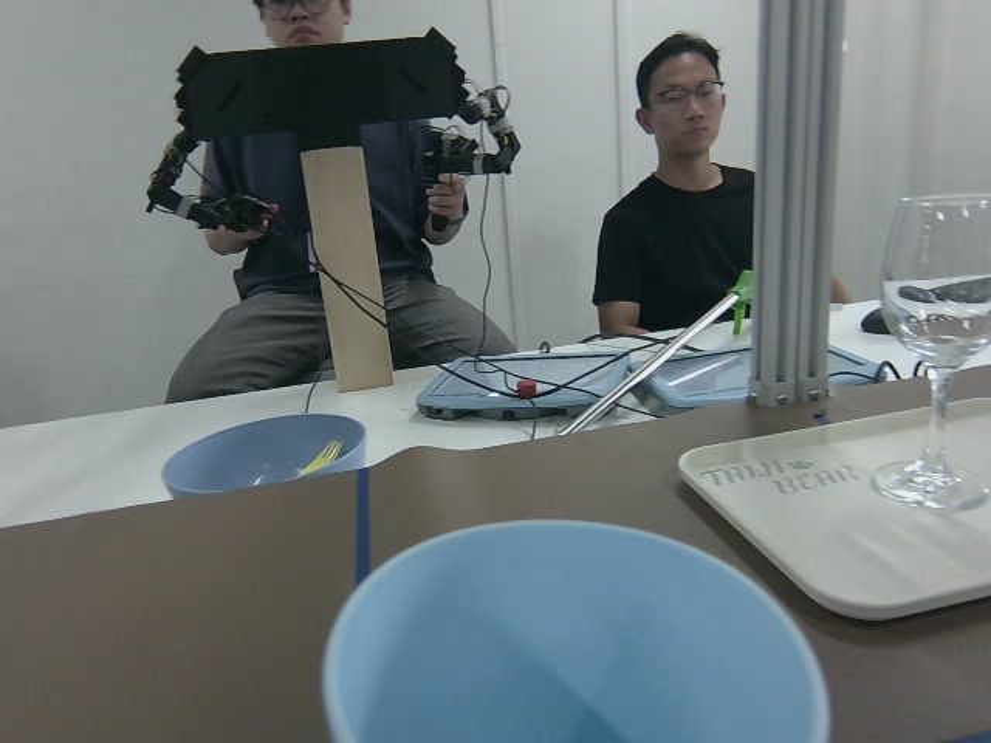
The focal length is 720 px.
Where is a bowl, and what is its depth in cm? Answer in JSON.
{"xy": [259, 452], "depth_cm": 78.2}
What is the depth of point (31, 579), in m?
0.499
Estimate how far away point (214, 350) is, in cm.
136.6
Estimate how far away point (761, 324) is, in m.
0.644
